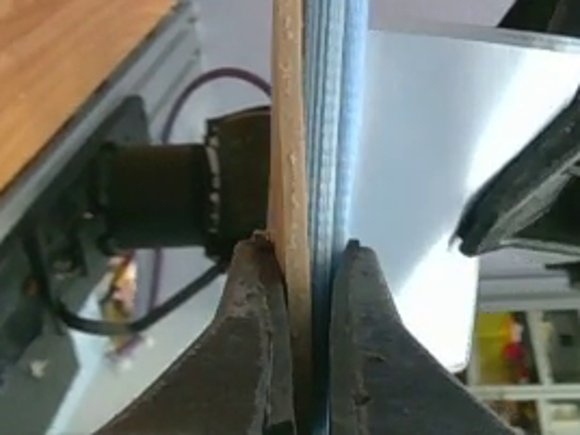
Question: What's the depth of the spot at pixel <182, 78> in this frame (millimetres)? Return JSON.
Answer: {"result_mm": 781}

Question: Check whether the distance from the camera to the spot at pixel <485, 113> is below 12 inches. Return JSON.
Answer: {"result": true}

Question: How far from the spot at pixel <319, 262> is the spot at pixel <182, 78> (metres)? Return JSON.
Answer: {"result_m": 0.674}

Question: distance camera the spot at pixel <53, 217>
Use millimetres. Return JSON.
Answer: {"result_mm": 493}

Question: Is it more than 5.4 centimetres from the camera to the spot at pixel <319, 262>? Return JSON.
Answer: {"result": true}

